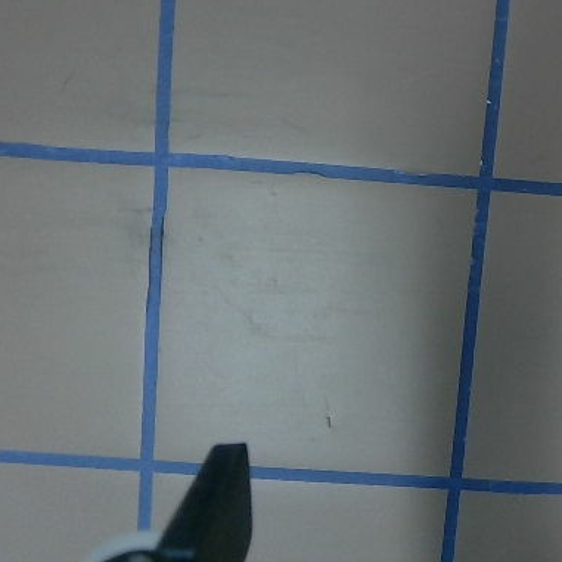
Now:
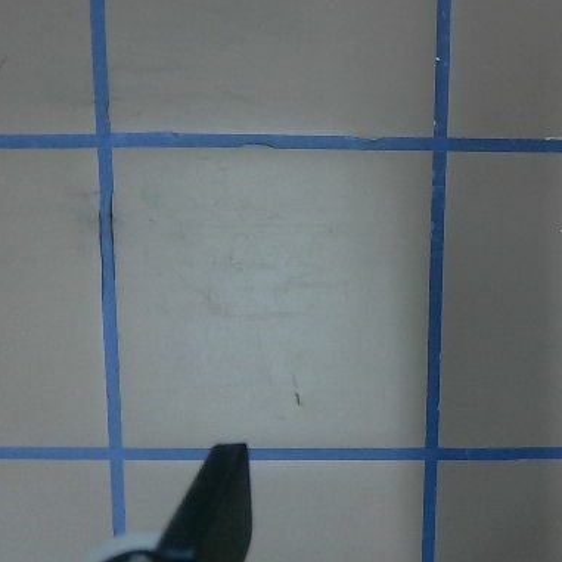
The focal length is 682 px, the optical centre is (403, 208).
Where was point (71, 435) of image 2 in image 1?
[104, 445]
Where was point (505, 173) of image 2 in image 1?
[545, 215]
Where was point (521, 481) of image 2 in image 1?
[540, 516]
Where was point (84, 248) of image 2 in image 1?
[133, 262]
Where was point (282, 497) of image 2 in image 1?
[306, 518]
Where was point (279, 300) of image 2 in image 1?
[318, 324]
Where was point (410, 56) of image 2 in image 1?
[462, 98]
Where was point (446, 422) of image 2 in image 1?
[471, 453]
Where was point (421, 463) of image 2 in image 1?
[444, 492]
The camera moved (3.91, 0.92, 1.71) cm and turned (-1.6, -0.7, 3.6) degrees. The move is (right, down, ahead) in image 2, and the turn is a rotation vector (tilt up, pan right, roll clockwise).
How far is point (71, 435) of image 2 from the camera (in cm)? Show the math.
In image 1: (104, 445)
Lens distortion: small
Corrected for the turn = (104, 445) rotated by (1.6, 0.7, -3.6) degrees = (131, 440)
Parallax in x = 131 - 71 = 60 px
Pixels from centre = 131 - 403 = -272 px
Depth = (focal length × move right - pixels from centre × move ahead) / parallax = (682 × 3.91 - (-272) × 1.71) / 60 = (2666.62 - (-465.12)) / 60 = 3131.74 / 60 = 52.2 cm
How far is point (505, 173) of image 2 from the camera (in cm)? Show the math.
In image 1: (545, 215)
Lens distortion: small
Corrected for the turn = (545, 215) rotated by (1.6, 0.7, -3.6) degrees = (553, 187)
Parallax in x = 553 - 505 = 48 px
Pixels from centre = 553 - 403 = 150 px
Depth = (focal length × move right - pixels from centre × move ahead) / parallax = (682 × 3.91 - 150 × 1.71) / 48 = (2666.62 - 256.5) / 48 = 2410.12 / 48 = 50.2 cm
